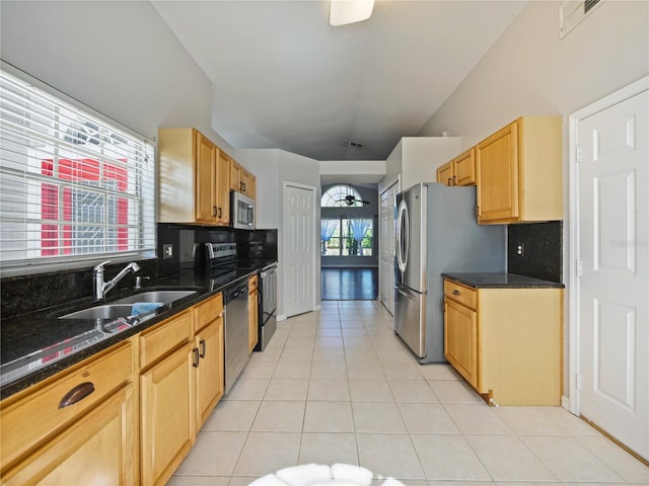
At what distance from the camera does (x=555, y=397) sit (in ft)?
7.04

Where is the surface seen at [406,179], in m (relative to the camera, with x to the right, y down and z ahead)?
(1.10, -0.85, 4.07)

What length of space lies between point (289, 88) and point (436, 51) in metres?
1.72

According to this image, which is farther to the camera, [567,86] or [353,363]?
[353,363]

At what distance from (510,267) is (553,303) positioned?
65cm

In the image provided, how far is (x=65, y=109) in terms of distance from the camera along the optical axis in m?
1.58

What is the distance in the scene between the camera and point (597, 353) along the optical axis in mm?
1883

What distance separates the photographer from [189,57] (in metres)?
2.97

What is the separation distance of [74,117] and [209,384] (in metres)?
1.69

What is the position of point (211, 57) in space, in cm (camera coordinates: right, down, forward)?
(-114, -187, 305)

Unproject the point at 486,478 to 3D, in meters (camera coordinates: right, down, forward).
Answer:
(0.80, 1.17, 1.50)

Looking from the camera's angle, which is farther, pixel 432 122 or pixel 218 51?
pixel 432 122

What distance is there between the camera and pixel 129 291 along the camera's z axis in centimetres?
191

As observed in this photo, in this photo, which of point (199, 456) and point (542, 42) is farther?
point (542, 42)

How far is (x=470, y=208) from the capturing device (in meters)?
2.85

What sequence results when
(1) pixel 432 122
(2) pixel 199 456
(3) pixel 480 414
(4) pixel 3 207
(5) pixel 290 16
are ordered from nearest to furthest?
1. (4) pixel 3 207
2. (2) pixel 199 456
3. (3) pixel 480 414
4. (5) pixel 290 16
5. (1) pixel 432 122

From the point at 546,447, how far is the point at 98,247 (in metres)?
2.86

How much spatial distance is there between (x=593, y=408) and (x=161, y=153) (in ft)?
11.4

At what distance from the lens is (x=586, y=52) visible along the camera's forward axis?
1.91 meters

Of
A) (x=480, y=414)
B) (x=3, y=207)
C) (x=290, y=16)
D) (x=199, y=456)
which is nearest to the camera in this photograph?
(x=3, y=207)

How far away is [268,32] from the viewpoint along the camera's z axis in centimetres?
271

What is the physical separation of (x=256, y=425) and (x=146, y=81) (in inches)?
101

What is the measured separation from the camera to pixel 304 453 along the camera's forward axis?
168 cm
